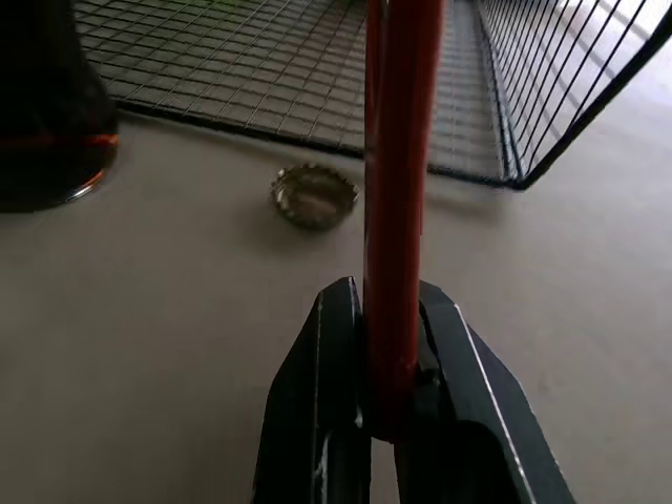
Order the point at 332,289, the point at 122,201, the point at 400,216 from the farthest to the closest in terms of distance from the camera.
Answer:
the point at 122,201
the point at 332,289
the point at 400,216

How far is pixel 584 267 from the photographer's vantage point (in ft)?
0.525

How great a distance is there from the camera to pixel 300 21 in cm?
29.1

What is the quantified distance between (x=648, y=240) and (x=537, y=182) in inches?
2.05

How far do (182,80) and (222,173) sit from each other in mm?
75

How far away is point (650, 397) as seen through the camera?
0.125m

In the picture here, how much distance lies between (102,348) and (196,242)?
0.044m

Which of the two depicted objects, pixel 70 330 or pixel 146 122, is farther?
pixel 146 122

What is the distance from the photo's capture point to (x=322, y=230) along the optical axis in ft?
0.509

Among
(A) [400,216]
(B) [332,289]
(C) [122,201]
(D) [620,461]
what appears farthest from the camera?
(C) [122,201]

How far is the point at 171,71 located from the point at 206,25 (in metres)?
0.068

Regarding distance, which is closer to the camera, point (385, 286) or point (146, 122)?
point (385, 286)

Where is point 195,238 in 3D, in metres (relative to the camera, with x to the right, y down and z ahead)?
(-0.045, -0.005, 0.139)

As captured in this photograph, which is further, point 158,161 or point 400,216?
point 158,161

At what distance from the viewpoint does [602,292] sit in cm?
15.3

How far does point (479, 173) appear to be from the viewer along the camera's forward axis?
18.7 centimetres

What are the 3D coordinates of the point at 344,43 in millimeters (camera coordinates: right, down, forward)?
(9, -141, 278)

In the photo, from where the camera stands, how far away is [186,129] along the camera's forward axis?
182 mm

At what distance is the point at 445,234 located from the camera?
159 millimetres

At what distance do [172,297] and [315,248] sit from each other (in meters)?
0.051

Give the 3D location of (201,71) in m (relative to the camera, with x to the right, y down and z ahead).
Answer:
(-0.069, -0.095, 0.216)

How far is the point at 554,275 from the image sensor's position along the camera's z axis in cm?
15.4

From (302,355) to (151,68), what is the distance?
200 millimetres
